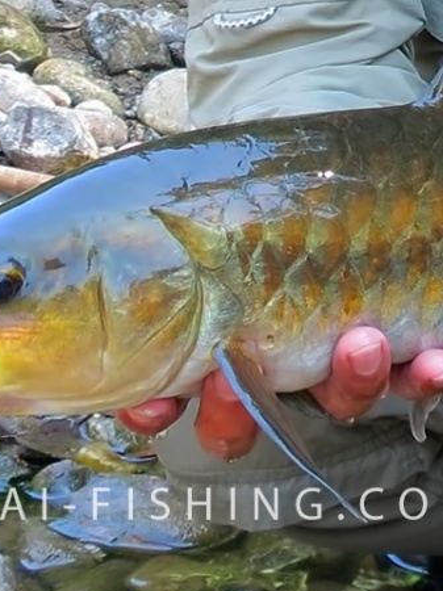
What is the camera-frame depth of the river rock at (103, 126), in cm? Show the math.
Edge pixels: (87, 100), (120, 146)
Real size across the view ~ 14.9 cm
Size in pixels = sqrt((120 - 87)**2 + (146 - 100)**2) = 57 px
Focal length ~ 1350 px
Depth = focal length * real size / size in pixels = 1350 * 14.9 / 57 = 352.9 cm
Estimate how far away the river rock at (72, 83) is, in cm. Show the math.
Edge pixels: (36, 66), (123, 113)
Real size across the view ~ 28.1 cm
Size in pixels = sqrt((123 - 36)**2 + (113 - 66)**2) = 99 px
Depth = focal length * real size / size in pixels = 1350 * 28.1 / 99 = 383.2 cm
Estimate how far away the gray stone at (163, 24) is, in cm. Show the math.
Edge pixels: (150, 7), (183, 42)
Real size across the view ~ 15.3 cm
Size in pixels = sqrt((183 - 150)**2 + (42 - 7)**2) = 48 px
Depth = focal length * real size / size in pixels = 1350 * 15.3 / 48 = 430.3 cm
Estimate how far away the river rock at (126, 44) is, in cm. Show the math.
Edge pixels: (85, 44), (165, 44)
Real size across the view ~ 24.7 cm
Size in pixels = 165 - 85 = 80 px
Depth = focal length * real size / size in pixels = 1350 * 24.7 / 80 = 416.8 cm
